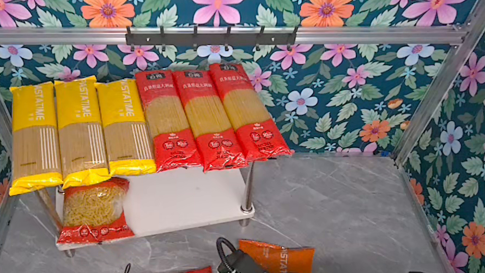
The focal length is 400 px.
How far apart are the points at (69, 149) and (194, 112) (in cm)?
24.8
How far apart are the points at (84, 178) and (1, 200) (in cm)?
62.2
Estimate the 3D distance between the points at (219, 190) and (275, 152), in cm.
34.6
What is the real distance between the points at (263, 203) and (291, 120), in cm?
26.3
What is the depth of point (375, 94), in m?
1.103
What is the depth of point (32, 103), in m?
0.816
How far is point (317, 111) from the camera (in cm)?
114.6
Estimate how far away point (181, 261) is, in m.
1.002
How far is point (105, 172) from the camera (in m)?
0.703
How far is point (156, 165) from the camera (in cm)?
71.6
